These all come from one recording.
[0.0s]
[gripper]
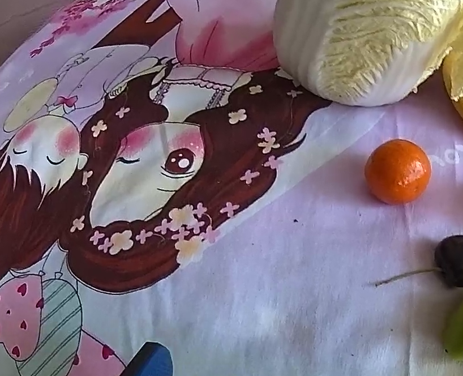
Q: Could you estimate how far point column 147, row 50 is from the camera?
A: Around 0.333 m.
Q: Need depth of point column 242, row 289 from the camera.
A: Around 0.195 m.
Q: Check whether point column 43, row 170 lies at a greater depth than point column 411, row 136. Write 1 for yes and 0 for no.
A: 1
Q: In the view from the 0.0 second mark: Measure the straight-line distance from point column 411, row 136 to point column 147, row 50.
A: Around 0.264 m.
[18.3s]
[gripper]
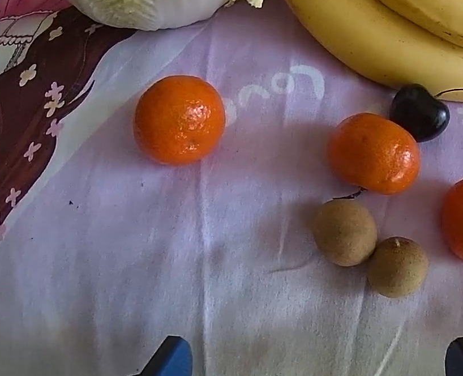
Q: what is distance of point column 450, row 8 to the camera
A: Around 0.121 m.
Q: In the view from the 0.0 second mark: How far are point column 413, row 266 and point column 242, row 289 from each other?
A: Around 0.103 m.
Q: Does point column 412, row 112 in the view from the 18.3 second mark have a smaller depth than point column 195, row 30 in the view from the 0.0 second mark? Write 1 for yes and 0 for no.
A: 1
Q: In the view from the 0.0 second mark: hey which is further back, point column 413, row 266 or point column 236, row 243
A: Point column 236, row 243.
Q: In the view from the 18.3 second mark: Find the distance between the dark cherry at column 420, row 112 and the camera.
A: Around 0.149 m.
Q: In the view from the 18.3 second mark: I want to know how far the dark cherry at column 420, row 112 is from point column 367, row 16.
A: Around 0.055 m.
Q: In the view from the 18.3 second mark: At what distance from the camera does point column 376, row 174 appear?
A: Around 0.132 m.
